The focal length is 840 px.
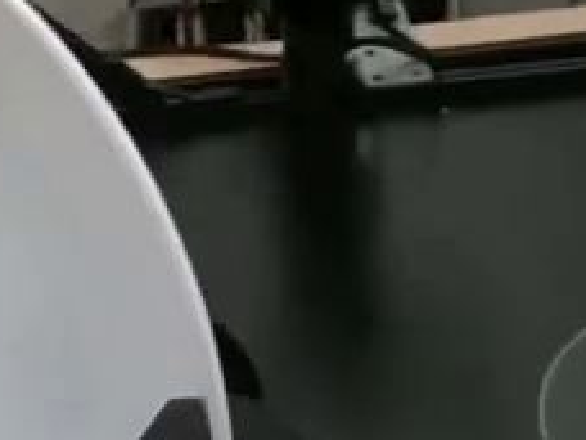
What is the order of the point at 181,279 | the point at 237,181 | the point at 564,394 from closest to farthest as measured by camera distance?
1. the point at 181,279
2. the point at 564,394
3. the point at 237,181

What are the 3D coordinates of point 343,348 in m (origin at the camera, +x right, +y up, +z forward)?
(0.024, -0.066, 0.435)

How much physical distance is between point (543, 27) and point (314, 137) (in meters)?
0.237

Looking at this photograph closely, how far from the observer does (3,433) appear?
0.134 m

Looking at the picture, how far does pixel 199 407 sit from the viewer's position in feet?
0.319

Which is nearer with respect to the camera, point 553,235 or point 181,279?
point 181,279

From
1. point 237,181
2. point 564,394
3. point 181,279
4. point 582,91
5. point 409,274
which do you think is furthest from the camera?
point 582,91

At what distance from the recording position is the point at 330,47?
2.164 ft

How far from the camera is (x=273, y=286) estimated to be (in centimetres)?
48.3

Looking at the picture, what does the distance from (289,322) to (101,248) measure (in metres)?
0.338

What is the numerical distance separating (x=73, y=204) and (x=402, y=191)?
0.451m

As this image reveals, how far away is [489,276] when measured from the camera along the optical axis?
48.2cm

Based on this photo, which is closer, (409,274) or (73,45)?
(409,274)

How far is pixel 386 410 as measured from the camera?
397mm

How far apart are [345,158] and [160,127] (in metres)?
0.158

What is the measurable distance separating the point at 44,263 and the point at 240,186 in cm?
45.4

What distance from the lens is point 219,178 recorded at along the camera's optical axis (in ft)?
1.953

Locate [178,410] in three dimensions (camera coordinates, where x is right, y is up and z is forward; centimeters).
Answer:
(-1.4, -2.3, 9.8)

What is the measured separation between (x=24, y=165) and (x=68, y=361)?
0.032 meters

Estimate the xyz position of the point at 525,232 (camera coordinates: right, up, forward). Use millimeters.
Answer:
(130, -9, 514)

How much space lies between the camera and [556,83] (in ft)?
2.219

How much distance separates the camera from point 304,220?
0.542m

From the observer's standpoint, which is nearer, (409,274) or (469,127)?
(409,274)
